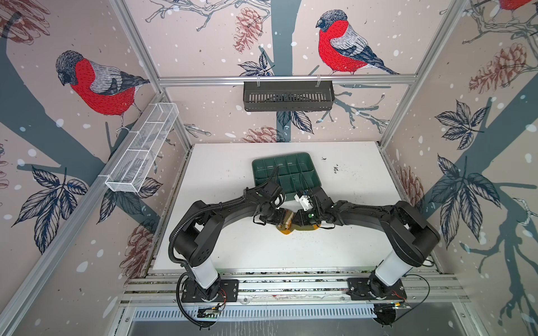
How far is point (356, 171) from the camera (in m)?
1.102
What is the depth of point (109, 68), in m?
0.702
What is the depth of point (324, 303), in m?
0.724
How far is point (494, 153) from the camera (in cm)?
60.3
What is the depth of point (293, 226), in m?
0.878
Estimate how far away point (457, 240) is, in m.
0.753
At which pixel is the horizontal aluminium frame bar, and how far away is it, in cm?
(380, 79), 93.2 cm
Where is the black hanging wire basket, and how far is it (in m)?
(257, 96), 0.952 m
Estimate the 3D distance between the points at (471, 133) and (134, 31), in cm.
126.1
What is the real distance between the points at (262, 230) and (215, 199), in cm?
28.9
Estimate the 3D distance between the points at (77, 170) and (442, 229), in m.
1.351
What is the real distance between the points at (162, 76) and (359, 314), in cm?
124.7
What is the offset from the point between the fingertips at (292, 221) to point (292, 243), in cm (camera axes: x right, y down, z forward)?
0.0, 8.3, -3.0
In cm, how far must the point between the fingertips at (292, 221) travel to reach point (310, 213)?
13.3
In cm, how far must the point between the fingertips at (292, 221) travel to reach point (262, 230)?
13.6
